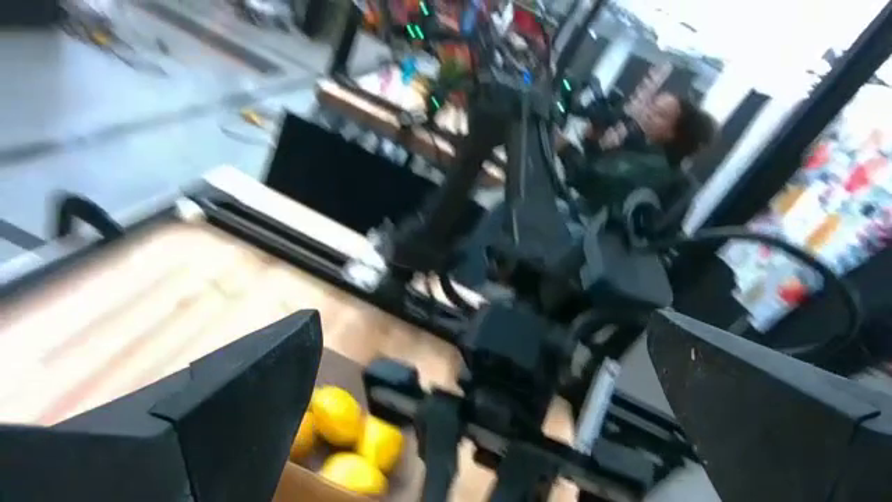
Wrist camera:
(1) how much to nudge the hand left or right for the yellow lemon at x=379, y=446
In millimeters, please. Answer in JSON. Use signs: + is right.
Solution: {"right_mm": -87}
(2) How much approach distance remains between the fingertips and the yellow lemon at x=379, y=446 (millimeters)? Answer in JSON.
Solution: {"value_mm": 297}
